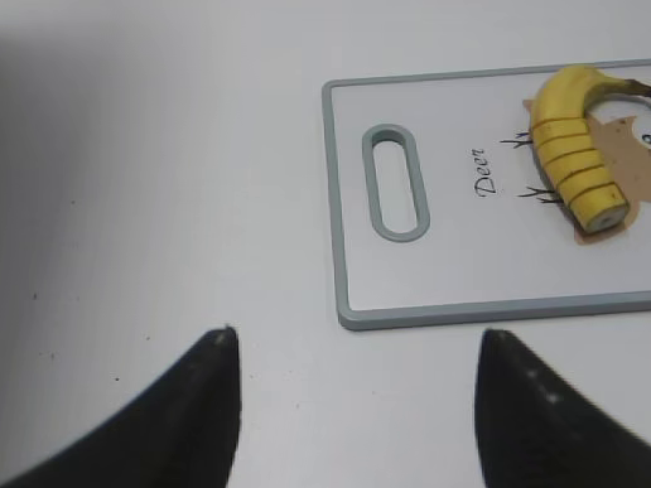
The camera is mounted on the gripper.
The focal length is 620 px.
**Which one is closer to the lens, the point at (485, 167) or the point at (403, 339), in this image?**
The point at (403, 339).

**the depth at the point at (207, 312)?**
Approx. 388 millimetres.

**Give me the range from the camera to the point at (362, 141).**
Approx. 460 millimetres.

**Estimate the distance that separates the point at (362, 141) and the point at (403, 339).**
Approx. 160 millimetres.

**From where this photo was taken, how far away is the point at (93, 361)?**
Approx. 372 millimetres.

